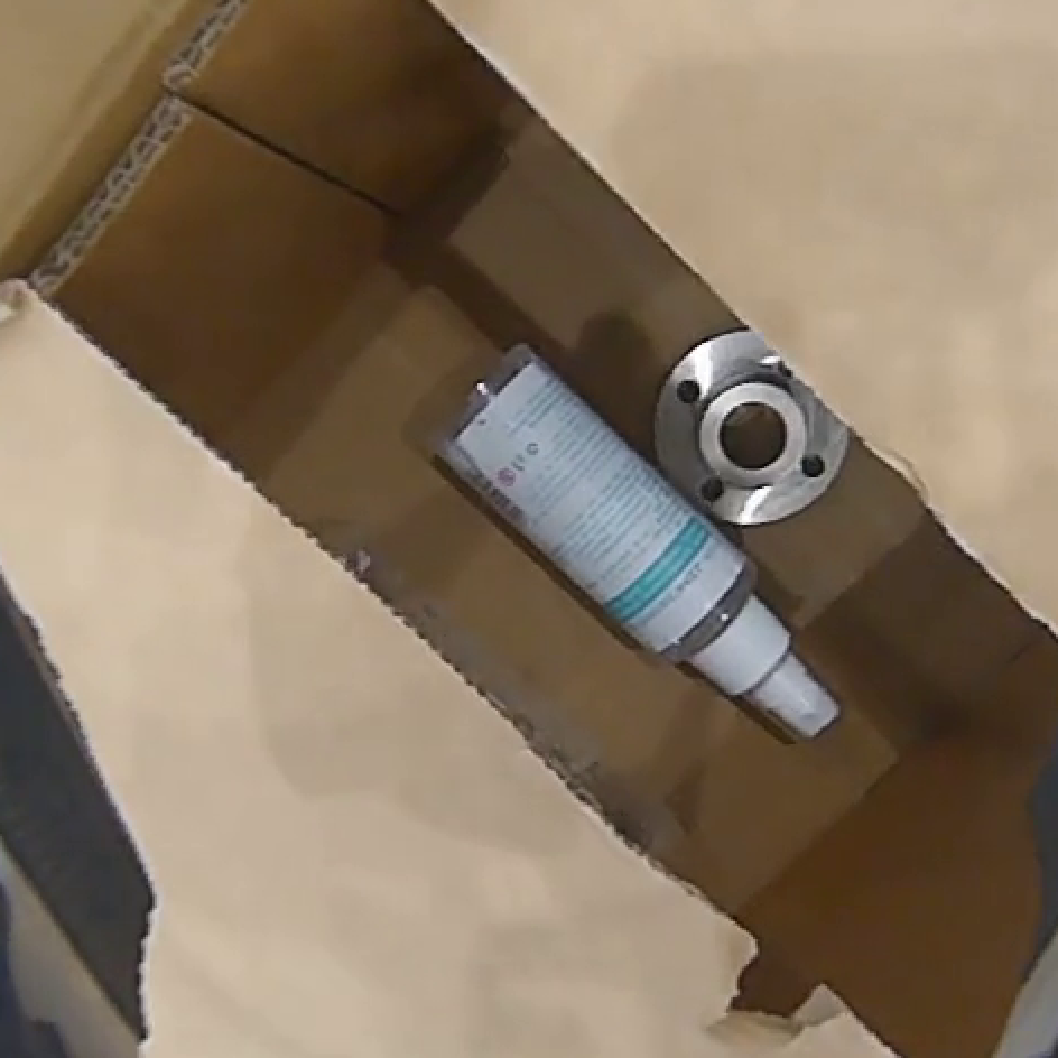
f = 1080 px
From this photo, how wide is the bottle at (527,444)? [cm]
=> In reality, the bottle at (527,444) is 3.9 centimeters wide.
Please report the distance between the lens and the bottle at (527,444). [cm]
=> Looking through the camera, the bottle at (527,444) is about 29.7 centimeters away.
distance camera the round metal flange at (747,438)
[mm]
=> The round metal flange at (747,438) lies at roughly 325 millimeters from the camera.
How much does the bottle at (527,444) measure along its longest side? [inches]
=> The true length of the bottle at (527,444), not its pixel size, is 5.9 inches.
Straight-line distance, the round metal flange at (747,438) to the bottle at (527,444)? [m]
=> From the round metal flange at (747,438) to the bottle at (527,444) it is 0.072 meters.
